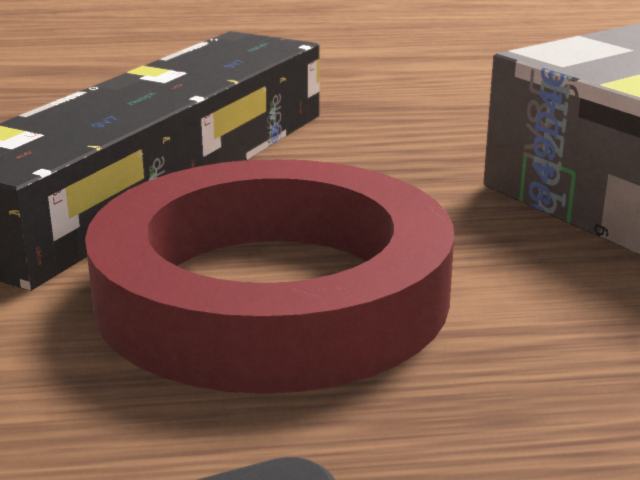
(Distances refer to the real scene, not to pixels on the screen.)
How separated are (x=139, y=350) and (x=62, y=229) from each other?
6.9 cm

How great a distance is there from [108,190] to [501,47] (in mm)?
322

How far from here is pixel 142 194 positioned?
32.9 centimetres

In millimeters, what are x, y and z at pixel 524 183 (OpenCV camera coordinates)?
(78, -21, 379)

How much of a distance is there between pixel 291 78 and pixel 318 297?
0.647 feet

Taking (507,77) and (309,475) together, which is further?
(507,77)

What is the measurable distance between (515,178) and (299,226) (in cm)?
9.1

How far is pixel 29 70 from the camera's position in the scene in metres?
0.547

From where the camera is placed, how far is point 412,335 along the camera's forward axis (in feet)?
0.921

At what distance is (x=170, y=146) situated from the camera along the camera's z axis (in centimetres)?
37.0

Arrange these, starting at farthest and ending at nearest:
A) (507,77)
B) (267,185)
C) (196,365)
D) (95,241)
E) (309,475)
1. (507,77)
2. (267,185)
3. (95,241)
4. (196,365)
5. (309,475)

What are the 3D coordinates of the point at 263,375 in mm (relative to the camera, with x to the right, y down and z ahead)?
(-15, 36, 265)

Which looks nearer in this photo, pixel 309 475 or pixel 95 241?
pixel 309 475

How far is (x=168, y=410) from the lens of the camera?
0.261m

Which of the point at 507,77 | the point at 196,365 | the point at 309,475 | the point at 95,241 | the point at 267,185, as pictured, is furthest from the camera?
the point at 507,77

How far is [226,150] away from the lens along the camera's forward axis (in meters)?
0.406

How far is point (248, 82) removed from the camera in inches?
16.16

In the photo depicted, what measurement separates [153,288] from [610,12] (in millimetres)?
499

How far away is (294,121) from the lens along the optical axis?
0.453m

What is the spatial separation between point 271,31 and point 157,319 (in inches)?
15.38

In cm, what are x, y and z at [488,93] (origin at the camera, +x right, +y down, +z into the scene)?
(8.6, -7.5, 50.9)

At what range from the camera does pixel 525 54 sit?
1.225 feet
